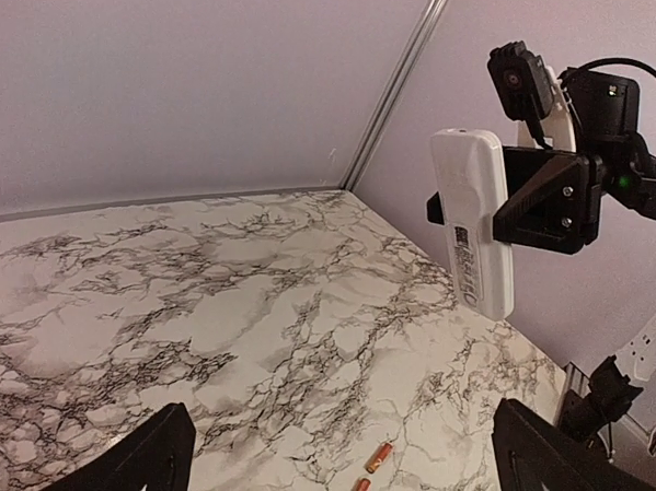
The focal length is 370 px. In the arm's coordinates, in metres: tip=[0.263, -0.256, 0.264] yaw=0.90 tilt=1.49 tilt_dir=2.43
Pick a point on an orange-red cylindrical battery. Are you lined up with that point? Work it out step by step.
Orange-red cylindrical battery: pixel (387, 447)
Where the gripper would land if it went straight down: below the picture
Offset right in the picture ≈ 0.164 m
Offset up in the picture ≈ 0.148 m
Picture right, in the arm's axes = (cos(yaw), sin(yaw)) = (cos(0.90), sin(0.90)) = (0.622, 0.783)
Picture up, in the arm's axes = (-sin(yaw), cos(yaw)) = (-0.783, 0.622)
Move = offset right × picture right + offset up × picture up = 0.164 × (0.622, 0.783) + 0.148 × (-0.783, 0.622) = (-0.014, 0.220) m
New position = tip + move = (0.263, -0.256) + (-0.014, 0.220) = (0.249, -0.036) m
Distance to move = √((-0.014)² + 0.220²) = 0.220 m
Lined up (within 0.02 m)? 0.220 ≥ 0.02, so no
